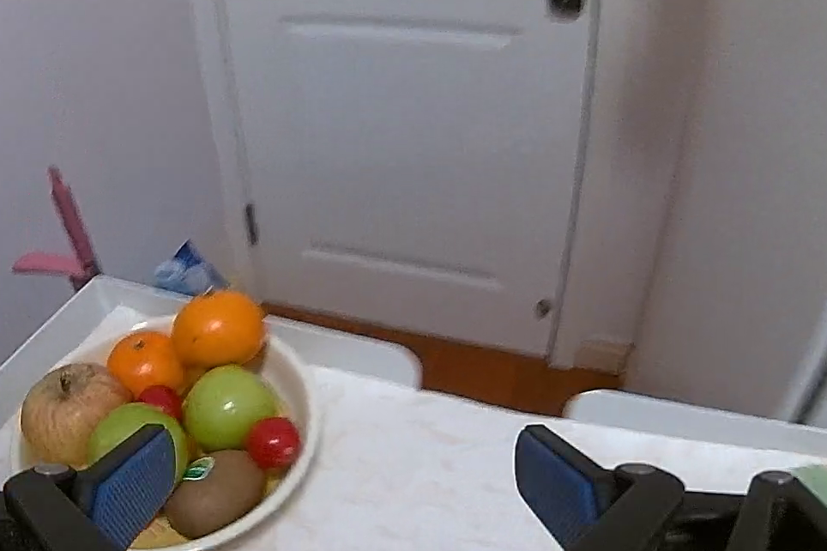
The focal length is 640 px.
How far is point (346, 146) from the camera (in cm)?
134.7
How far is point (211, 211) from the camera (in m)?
1.509
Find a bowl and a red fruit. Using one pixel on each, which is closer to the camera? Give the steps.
Bowl: at (277, 365), depth ≈ 42.5 cm
Red fruit: at (272, 443), depth ≈ 34.7 cm
Depths: 34.7 < 42.5
Closer: red fruit
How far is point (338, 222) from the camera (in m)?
1.478
